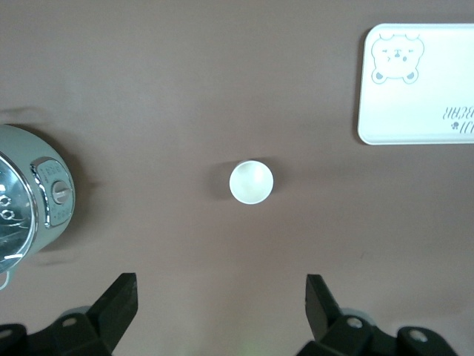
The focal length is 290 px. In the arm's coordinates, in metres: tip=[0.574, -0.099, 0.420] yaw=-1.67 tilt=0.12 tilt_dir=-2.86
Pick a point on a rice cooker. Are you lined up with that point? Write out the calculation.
Rice cooker: pixel (37, 185)
Where the gripper would land: (224, 170)
Gap right in the picture ≈ -0.299 m
Gap up in the picture ≈ 0.001 m
Picture right, in the arm's axes = (cos(yaw), sin(yaw)) = (cos(-1.67), sin(-1.67)) = (-0.099, -0.995)
Picture up, in the arm's axes = (-sin(yaw), cos(yaw)) = (0.995, -0.099)
Move = gap right × picture right + gap up × picture up = -0.299 × (-0.099, -0.995) + 0.001 × (0.995, -0.099) = (0.031, 0.297) m
Target = tip + move = (0.574, -0.099) + (0.031, 0.297) = (0.605, 0.198) m
Length of the move = √(0.031² + 0.297²) = 0.299 m
Lined up (within 0.02 m)? 0.299 ≥ 0.02, so no
